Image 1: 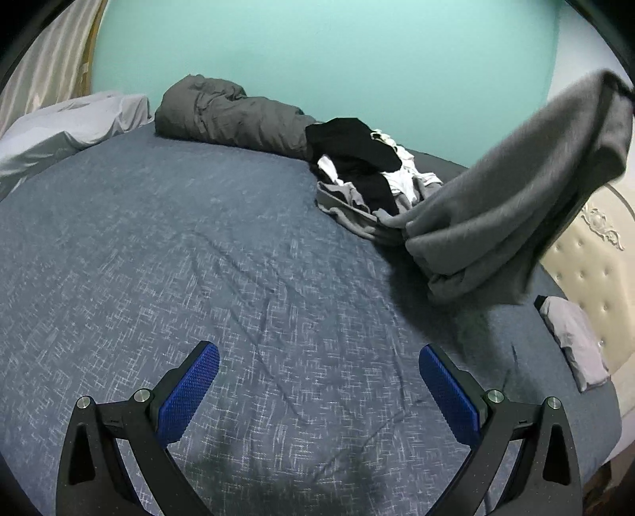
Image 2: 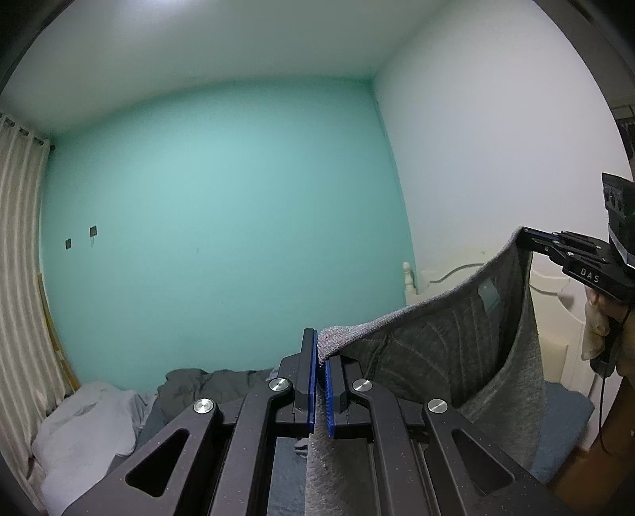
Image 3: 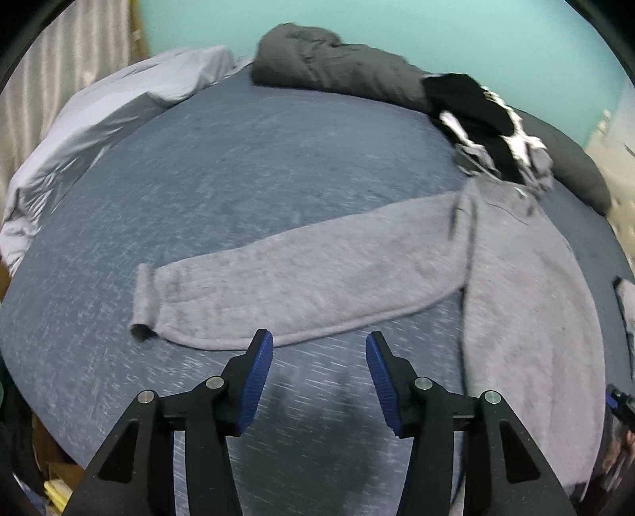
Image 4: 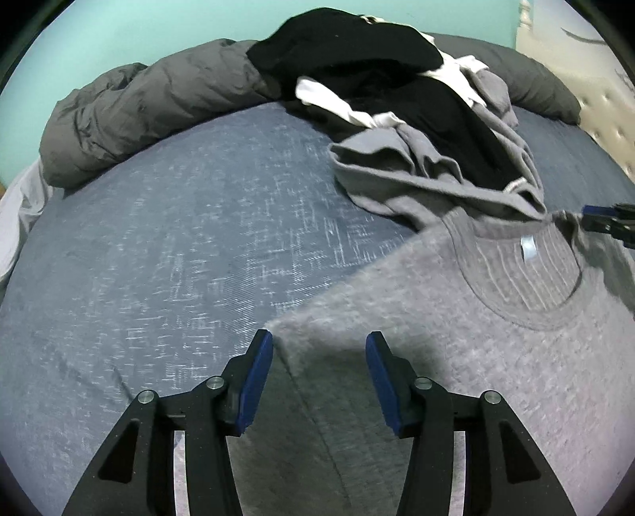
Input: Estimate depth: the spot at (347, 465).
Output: ~9.8 cm.
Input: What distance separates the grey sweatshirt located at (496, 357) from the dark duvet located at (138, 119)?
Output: ~60.0 cm.
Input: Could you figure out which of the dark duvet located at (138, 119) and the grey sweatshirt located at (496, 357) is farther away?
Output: The dark duvet.
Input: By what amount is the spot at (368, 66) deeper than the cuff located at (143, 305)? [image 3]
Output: ~37.9 cm.
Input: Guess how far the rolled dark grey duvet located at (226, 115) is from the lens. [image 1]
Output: ~65.6 cm.
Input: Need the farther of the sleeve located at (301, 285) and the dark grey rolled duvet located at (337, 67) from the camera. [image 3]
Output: The dark grey rolled duvet.
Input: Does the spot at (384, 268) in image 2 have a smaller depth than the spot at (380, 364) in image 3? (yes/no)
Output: No.
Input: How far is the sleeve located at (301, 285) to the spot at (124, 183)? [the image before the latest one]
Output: ~39.1 cm.
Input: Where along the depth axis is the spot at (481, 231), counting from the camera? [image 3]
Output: ~31.2 cm.
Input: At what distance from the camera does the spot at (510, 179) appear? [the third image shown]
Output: ~44.0 cm.
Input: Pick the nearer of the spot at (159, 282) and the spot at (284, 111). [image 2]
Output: The spot at (159, 282).
